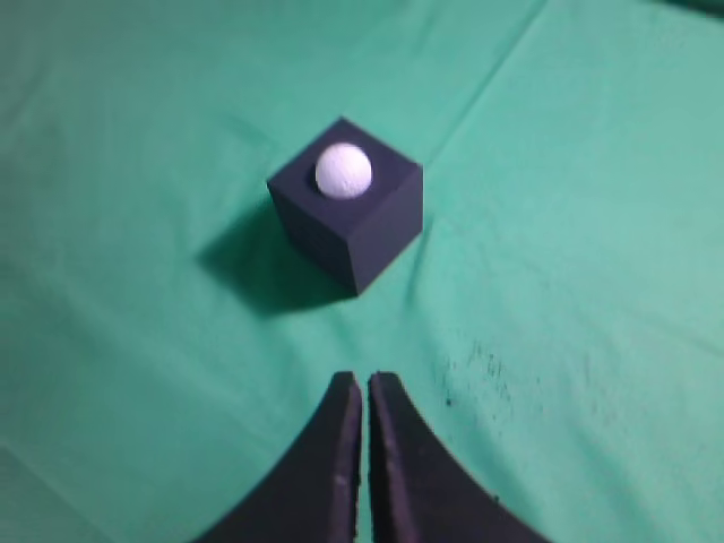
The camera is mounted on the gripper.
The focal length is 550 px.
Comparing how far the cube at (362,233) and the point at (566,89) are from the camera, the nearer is the cube at (362,233).
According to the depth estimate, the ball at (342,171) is 38.2 cm from the camera.
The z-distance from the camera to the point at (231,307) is 45.2 cm.
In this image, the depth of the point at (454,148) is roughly 52.6 cm.
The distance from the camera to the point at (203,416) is 40.3 cm.
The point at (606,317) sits 41.6 cm from the camera.
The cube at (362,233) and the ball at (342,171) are 4.5 cm apart.
